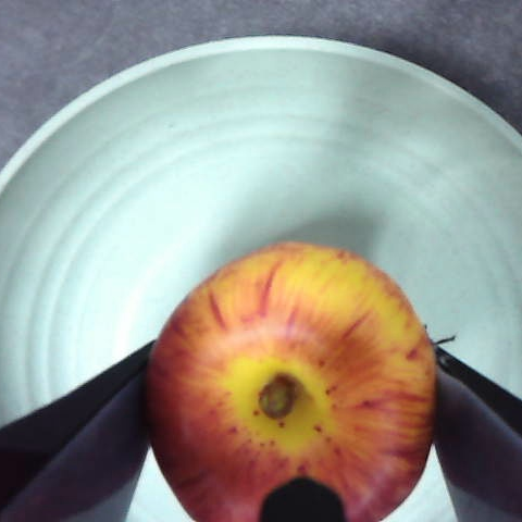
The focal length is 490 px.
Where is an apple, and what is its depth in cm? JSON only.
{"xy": [291, 402], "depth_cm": 9.9}
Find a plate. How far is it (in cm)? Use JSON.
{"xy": [264, 163], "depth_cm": 16.2}
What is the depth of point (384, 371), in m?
0.100
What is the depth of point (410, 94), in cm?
14.8
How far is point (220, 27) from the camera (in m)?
0.161
